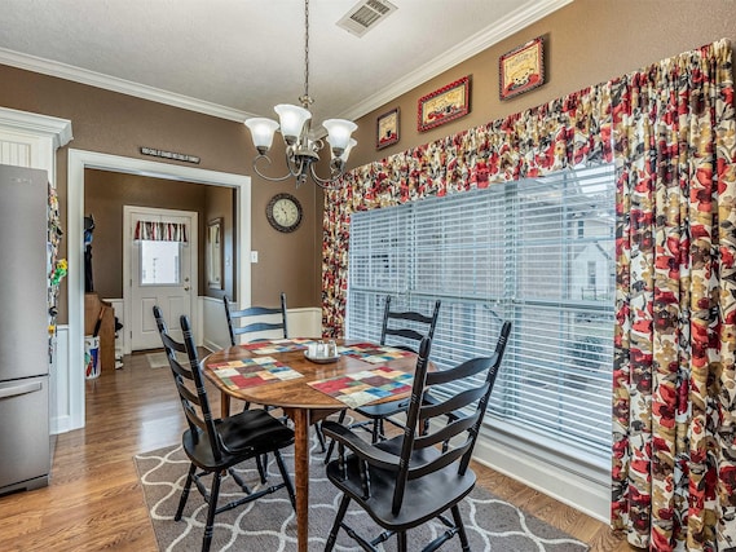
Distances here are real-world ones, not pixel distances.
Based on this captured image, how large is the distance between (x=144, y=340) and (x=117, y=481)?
13.1 feet

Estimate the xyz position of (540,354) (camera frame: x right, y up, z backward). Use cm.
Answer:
(101, -46, -233)

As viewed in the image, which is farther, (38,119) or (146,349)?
(146,349)

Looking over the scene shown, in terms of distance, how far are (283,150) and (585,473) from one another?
3662mm

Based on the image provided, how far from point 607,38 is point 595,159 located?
0.63 meters

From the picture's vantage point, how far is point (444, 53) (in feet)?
9.09

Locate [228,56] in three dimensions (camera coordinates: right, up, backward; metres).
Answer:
(-0.99, 1.56, -2.83)

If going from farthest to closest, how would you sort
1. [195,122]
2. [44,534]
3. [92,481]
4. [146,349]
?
[146,349] > [195,122] > [92,481] > [44,534]

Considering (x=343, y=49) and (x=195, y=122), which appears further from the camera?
(x=195, y=122)

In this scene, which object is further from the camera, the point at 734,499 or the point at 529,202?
the point at 529,202

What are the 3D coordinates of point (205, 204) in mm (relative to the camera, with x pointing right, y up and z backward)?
(-2554, 1116, -6235)

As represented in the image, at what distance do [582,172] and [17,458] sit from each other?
3.40 metres

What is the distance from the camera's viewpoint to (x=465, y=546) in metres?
1.58

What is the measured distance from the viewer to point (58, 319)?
3.00m

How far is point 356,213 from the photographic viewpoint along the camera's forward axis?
3.74 meters

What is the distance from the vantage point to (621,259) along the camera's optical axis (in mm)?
1826

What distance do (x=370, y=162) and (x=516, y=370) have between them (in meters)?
2.11

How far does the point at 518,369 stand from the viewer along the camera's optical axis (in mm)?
2449

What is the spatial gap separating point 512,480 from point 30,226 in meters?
3.09

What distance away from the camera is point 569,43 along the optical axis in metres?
2.14

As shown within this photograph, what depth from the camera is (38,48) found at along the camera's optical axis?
2.73 m

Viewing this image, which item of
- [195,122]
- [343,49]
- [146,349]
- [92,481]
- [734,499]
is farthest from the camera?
[146,349]

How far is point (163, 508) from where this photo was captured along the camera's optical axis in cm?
202
